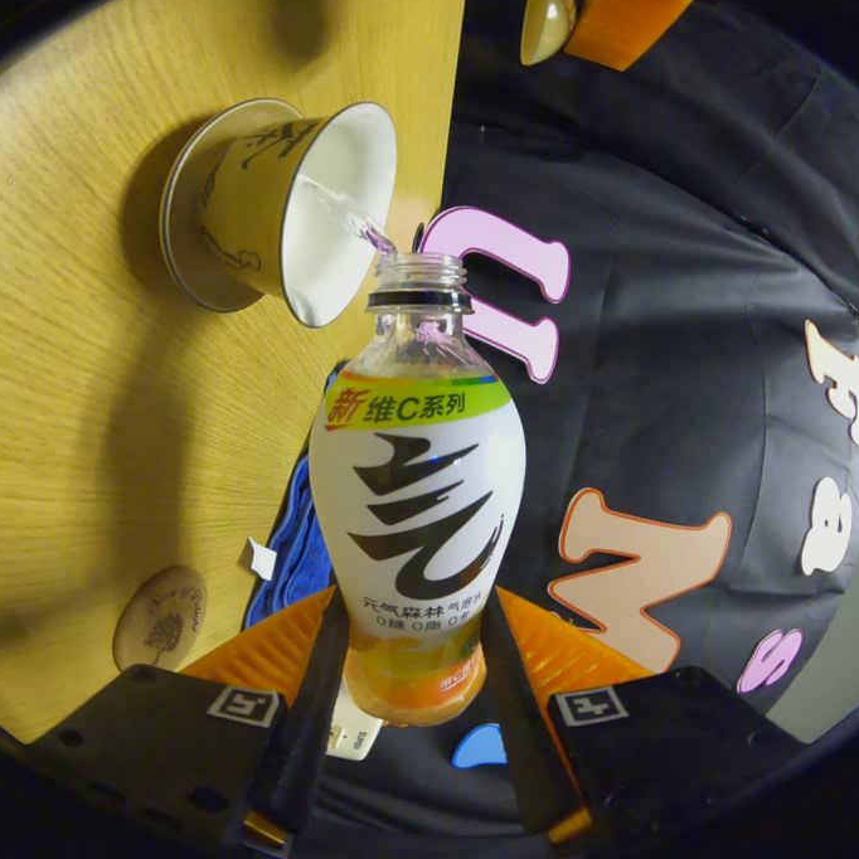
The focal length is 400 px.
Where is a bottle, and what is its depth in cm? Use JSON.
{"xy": [415, 464], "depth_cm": 8.6}
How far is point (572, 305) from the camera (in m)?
0.60
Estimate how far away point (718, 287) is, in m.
0.55
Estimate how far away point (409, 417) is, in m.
0.09
